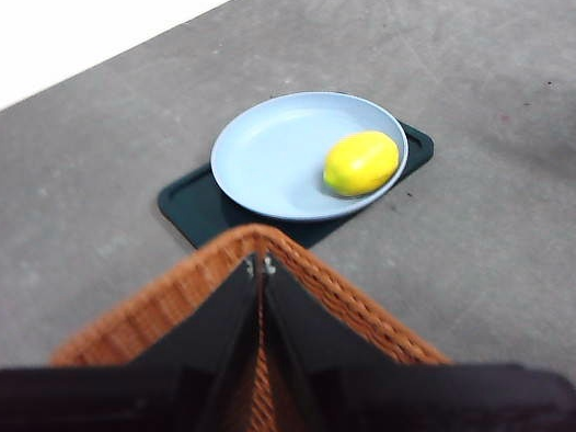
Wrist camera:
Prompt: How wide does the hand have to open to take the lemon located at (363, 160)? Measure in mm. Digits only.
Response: 73

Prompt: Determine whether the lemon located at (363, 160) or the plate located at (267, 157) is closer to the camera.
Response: lemon

